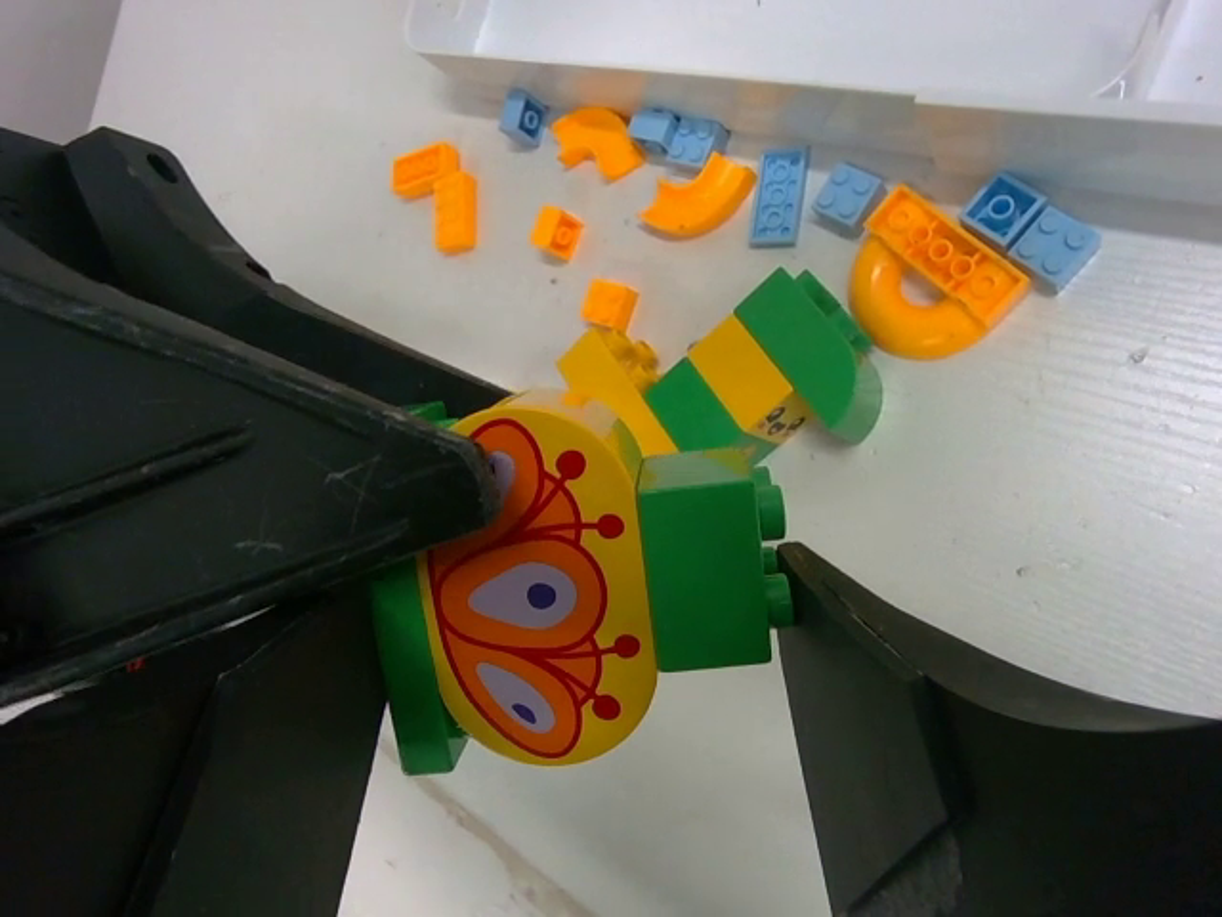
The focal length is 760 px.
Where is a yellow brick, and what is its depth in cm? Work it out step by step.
Position in the image: (728, 358)
Edges: (708, 332), (788, 435)
Size in the image = √((788 - 708)² + (435 - 332)²) = 130 px
Real size ≈ 4.0 cm
Distance from the camera = focal length × real size / size in the image = 760 × 4.0 / 130 = 23.4 cm
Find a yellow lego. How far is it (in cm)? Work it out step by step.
Position in the image: (608, 306)
Edges: (587, 297), (632, 312)
Size in the image = √((632 - 587)² + (312 - 297)²) = 47 px
Real size ≈ 1.8 cm
Distance from the camera = focal length × real size / size in the image = 760 × 1.8 / 47 = 29.1 cm
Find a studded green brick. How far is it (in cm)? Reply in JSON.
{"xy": [711, 511], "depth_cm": 11.9}
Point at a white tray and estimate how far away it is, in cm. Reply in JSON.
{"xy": [1142, 71], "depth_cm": 19.3}
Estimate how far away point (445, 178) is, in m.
0.324
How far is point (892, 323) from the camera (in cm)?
22.5
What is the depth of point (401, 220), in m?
0.350
